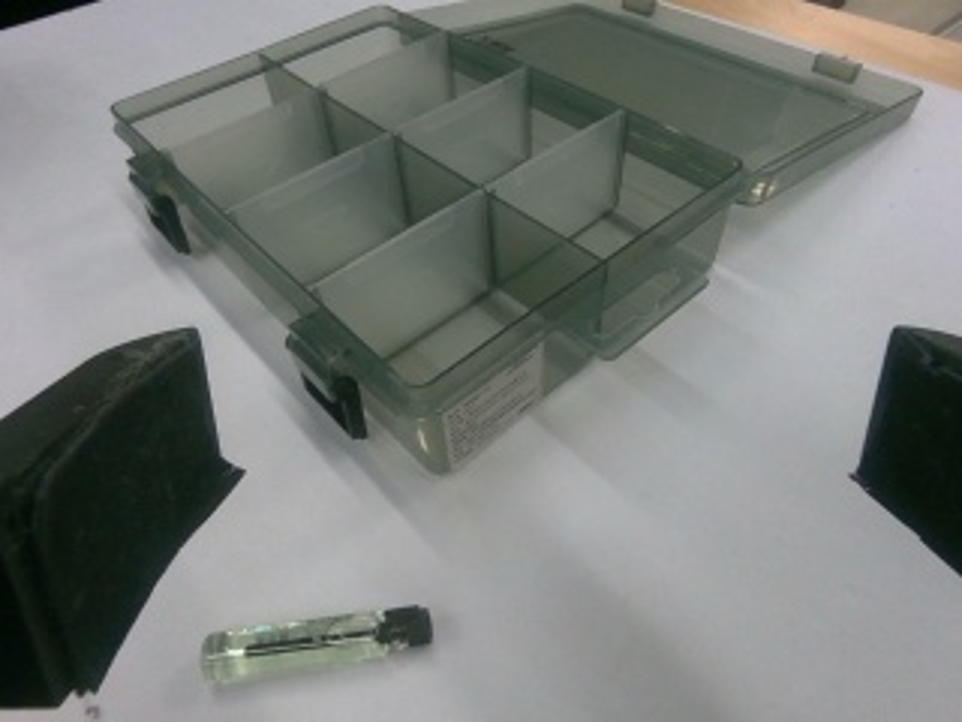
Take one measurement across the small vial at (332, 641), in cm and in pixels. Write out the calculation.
Real span ~ 5.3 cm
Endpoints: (204, 660), (430, 628)
Apparent span = sqrt((430 - 204)**2 + (660 - 628)**2) = 228 px
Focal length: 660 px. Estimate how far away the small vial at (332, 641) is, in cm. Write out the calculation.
Distance from the camera = focal length * real span / apparent span = 660 * 5.3 / 228 = 15.3 cm
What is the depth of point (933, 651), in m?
0.145
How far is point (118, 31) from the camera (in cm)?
40.7
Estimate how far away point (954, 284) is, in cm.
22.0
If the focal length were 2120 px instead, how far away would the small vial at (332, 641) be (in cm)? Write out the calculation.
Distance from the camera = focal length * real span / apparent span = 2120 * 5.3 / 228 = 49.3 cm
